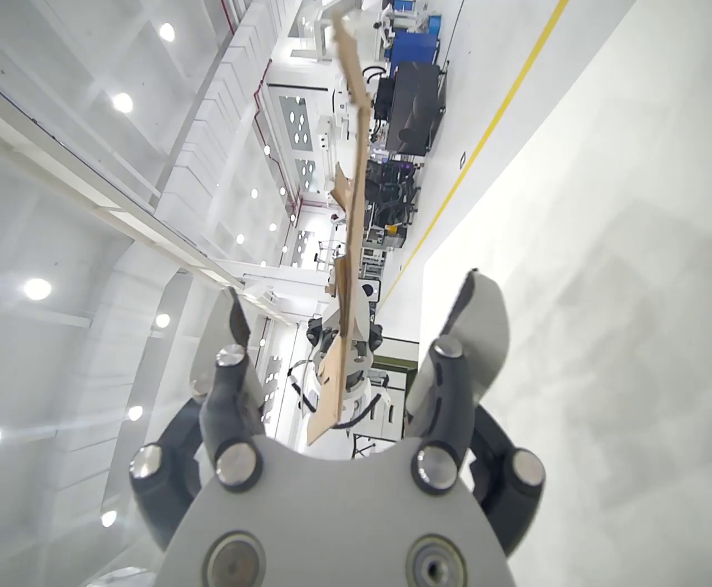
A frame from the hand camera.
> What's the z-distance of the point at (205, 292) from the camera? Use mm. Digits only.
5587
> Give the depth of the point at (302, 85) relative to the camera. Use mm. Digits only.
5611
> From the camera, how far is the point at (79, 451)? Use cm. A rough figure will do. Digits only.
329
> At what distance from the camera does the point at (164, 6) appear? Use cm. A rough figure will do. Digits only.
336
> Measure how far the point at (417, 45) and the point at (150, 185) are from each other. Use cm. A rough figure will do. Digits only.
441
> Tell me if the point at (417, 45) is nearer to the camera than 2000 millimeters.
no
